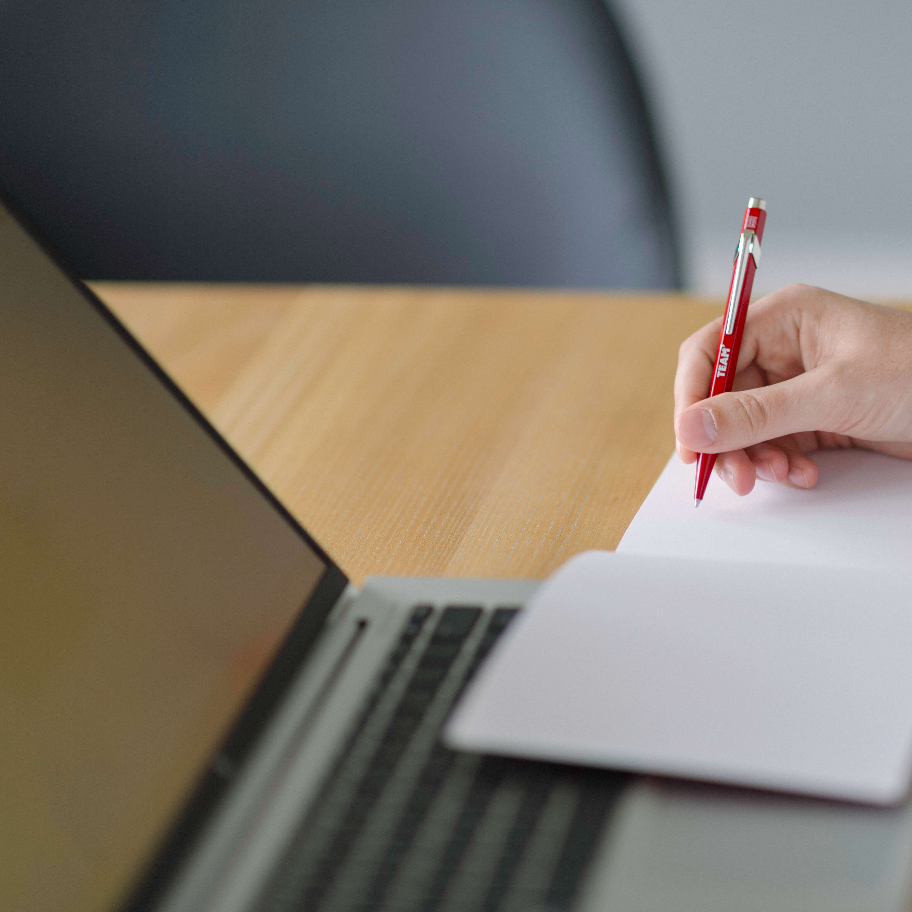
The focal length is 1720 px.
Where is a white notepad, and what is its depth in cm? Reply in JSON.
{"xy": [748, 635], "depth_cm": 56.2}
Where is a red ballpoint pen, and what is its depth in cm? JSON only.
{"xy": [733, 322], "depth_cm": 70.5}
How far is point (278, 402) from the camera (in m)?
0.81
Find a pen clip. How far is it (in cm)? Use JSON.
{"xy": [740, 275], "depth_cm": 70.4}
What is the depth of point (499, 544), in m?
0.68
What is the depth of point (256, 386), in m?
0.83
